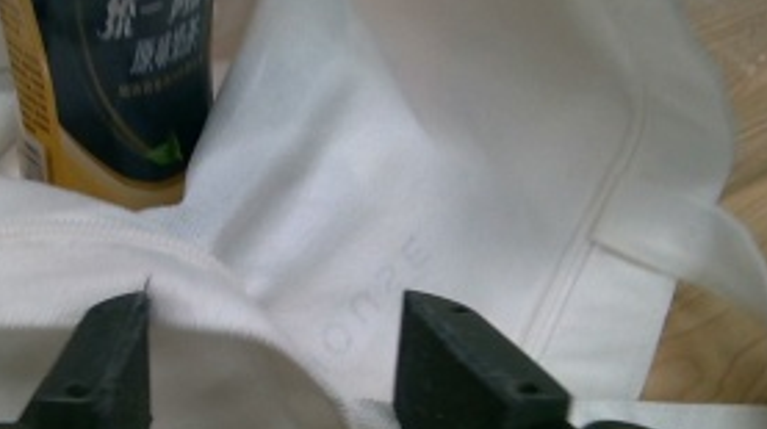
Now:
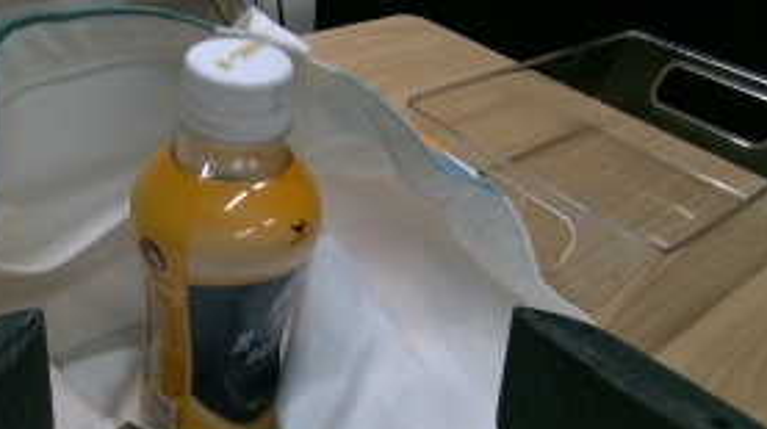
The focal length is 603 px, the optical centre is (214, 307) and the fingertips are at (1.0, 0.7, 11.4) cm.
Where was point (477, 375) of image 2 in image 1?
[505, 167]
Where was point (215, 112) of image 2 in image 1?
out of view
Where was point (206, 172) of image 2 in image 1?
out of view
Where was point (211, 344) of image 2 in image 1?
[68, 18]
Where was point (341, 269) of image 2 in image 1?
out of view
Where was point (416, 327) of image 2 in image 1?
[426, 91]
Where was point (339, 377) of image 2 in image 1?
[287, 127]
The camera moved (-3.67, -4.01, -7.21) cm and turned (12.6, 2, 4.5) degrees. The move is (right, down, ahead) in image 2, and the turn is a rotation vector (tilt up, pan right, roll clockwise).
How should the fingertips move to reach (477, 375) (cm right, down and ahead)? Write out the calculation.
In image 1: (505, 167)
Lens distortion: small
Without the rotation = (505, 167) rotated by (-12.6, -2, -4.5) degrees = (465, 283)
Parallax in y = 283 − 375 = -92 px
Pixels from centre = 283 − 307 = -24 px
Depth = (focal length × move down − pixels from centre × move ahead) ÷ parallax = (603 × (-4.01) − (-24) × (-7.21)) ÷ (-92) = (-2418.03 − 173.04) ÷ (-92) = -2591.07 ÷ (-92) = 28.2 cm
Right of the camera = (x − centre x) × depth ÷ focal length = (477 − 214) × 28.2 ÷ 603 = 12.3 cm
Down from the camera = (y − centre y) × depth ÷ focal length = (375 − 307) × 28.2 ÷ 603 = 3.2 cm
Offset = (right, down, depth) − fingertips = (12.3, 3.2, 28.2) − (1.0, 0.7, 11.4) = (11.3, 2.5, 16.8) cm
Between the fingers? no
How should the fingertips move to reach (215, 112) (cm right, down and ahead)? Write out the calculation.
In image 1: out of view, so can't triangulate
Estimated depth ≈ 15.4 cm
Right of the camera = (x − centre x) × depth ÷ focal length = (215 − 214) × 15.4 ÷ 603 = 0.0 cm
Down from the camera = (y − centre y) × depth ÷ focal length = (112 − 307) × 15.4 ÷ 603 = -5.0 cm
Offset = (right, down, depth) − fingertips = (0.0, -5.0, 15.4) − (1.0, 0.7, 11.4) = (-1.0, -5.7, 4.0) cm
Between the fingers? no
